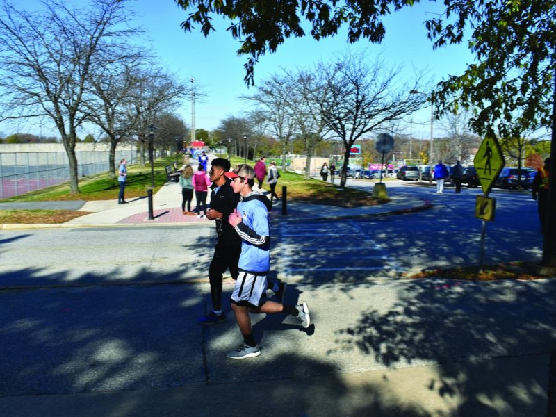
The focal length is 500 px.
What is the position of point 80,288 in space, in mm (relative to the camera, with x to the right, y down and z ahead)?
(-3000, 1218, 7522)

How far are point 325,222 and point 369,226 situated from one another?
58.3 inches

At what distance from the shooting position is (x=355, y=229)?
519 inches

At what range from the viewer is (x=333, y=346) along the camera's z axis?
17.1ft

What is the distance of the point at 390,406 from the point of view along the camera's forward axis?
402 centimetres

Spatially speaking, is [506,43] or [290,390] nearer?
[290,390]

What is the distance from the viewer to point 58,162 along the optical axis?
57.9 metres

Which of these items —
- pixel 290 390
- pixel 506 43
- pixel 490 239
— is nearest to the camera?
pixel 290 390

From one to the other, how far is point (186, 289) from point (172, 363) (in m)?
2.71

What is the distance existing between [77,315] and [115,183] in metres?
24.2

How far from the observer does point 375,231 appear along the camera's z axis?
1287 cm

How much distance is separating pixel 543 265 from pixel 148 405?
271 inches

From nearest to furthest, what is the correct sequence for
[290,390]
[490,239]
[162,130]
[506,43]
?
[290,390], [506,43], [490,239], [162,130]

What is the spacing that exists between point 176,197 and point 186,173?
7.14 m

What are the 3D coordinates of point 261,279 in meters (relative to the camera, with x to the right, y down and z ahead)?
(-0.16, 0.70, 4.87)

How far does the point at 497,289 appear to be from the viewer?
7241mm

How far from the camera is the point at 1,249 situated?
35.0 feet

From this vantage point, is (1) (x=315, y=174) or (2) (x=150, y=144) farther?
(1) (x=315, y=174)

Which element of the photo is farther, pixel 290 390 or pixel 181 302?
pixel 181 302

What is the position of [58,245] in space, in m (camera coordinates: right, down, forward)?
(-4.93, 0.83, 11.12)

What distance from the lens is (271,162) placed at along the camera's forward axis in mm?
19358

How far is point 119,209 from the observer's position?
17.9 meters

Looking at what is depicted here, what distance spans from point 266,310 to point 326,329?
3.29 feet
